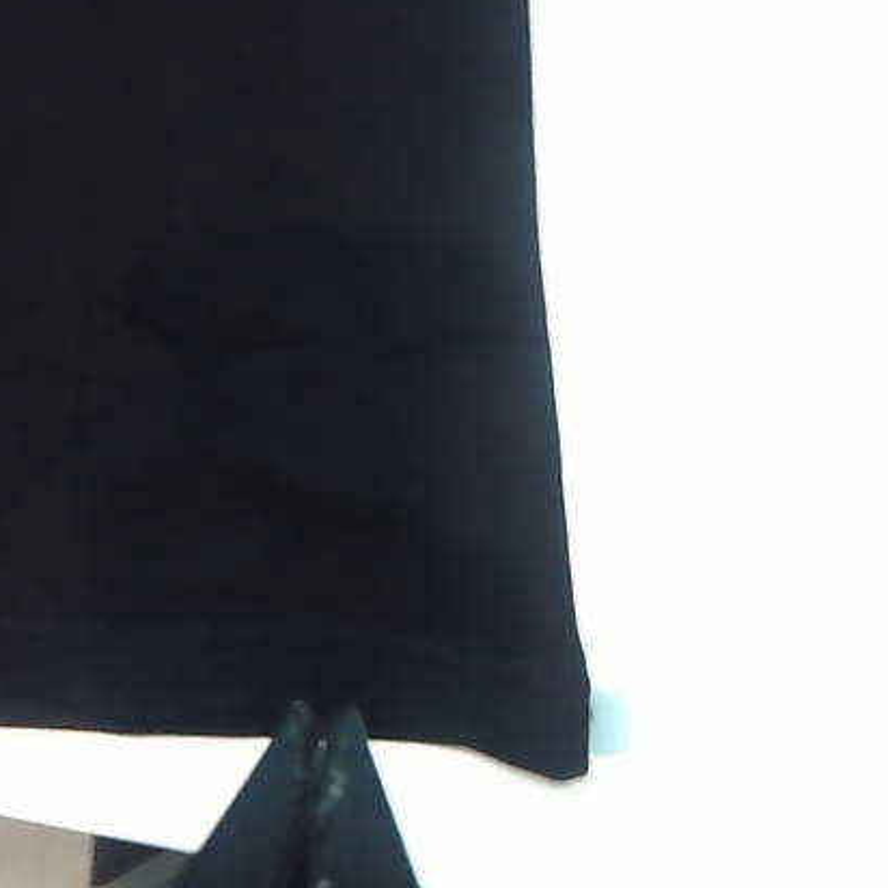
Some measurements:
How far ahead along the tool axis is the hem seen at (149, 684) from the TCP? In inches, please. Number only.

3.5

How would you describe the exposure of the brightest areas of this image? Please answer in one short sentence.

The brightest areas are overexposed and appear almost pure white.

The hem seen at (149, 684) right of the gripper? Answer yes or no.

no

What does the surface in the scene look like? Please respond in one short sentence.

The surface is plain, bright white and appears flat.

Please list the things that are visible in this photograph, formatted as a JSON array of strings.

["dark fabric item", "dark gripper jaws", "white surface", "small pale blue tab"]

